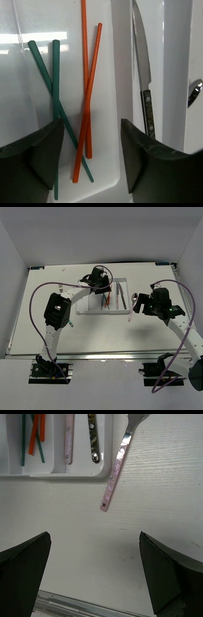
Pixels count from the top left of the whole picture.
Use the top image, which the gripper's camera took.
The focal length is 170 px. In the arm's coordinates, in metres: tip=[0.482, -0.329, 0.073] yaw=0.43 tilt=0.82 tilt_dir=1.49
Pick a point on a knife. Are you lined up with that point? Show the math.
Knife: pixel (145, 72)
Where the gripper would land if it went straight down: (73, 110)
Error right in the picture ≈ 0.100 m
Error up in the picture ≈ 0.043 m
Picture right, in the arm's axes = (cos(yaw), sin(yaw)) = (cos(0.43), sin(0.43)) = (0.909, 0.417)
Picture up, in the arm's axes = (-sin(yaw), cos(yaw)) = (-0.417, 0.909)
Move = error right · picture right + error up · picture up = 0.100 · (0.909, 0.417) + 0.043 · (-0.417, 0.909) = (0.073, 0.081) m
Goal = tip + move = (0.482, -0.329) + (0.073, 0.081) = (0.555, -0.248) m
Distance to move = √(0.073² + 0.081²) = 0.109 m
Lined up (within 0.02 m)? 0.109 ≥ 0.02, so no
